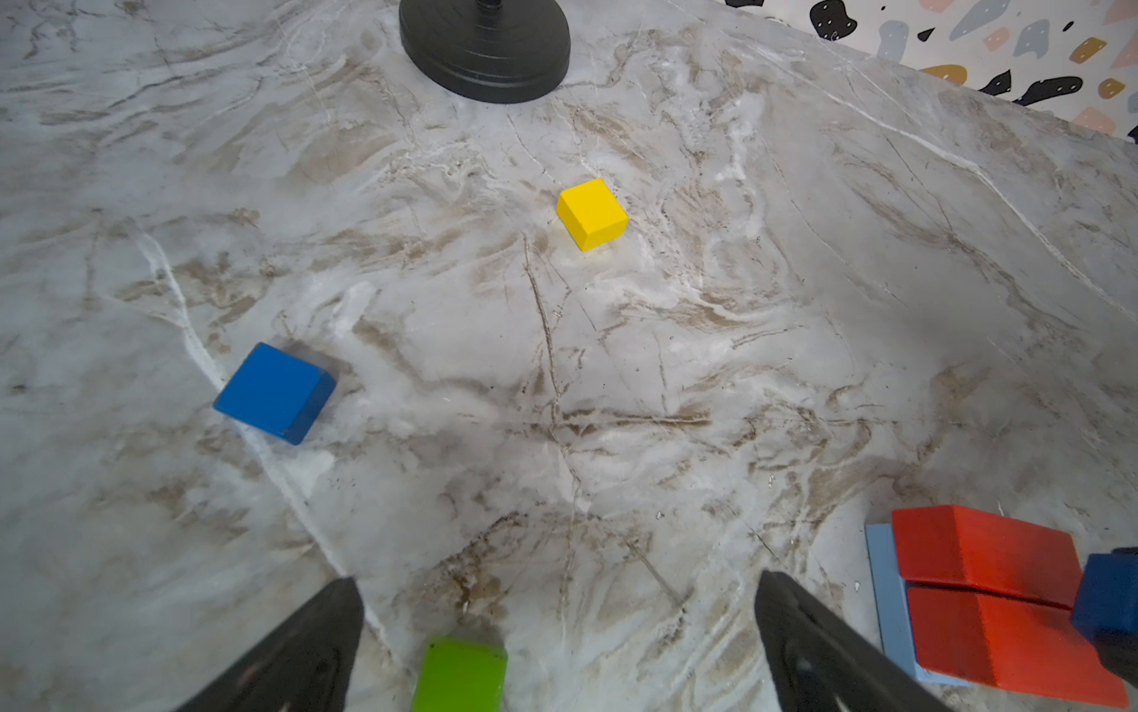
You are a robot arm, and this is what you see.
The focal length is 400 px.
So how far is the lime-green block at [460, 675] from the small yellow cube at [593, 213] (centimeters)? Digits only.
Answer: 20.9
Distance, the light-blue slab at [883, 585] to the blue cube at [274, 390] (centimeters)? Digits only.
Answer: 28.5
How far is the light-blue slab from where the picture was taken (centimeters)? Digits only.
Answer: 19.2
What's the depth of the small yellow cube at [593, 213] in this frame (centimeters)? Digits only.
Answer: 22.6
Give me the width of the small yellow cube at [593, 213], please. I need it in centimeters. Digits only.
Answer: 3.2
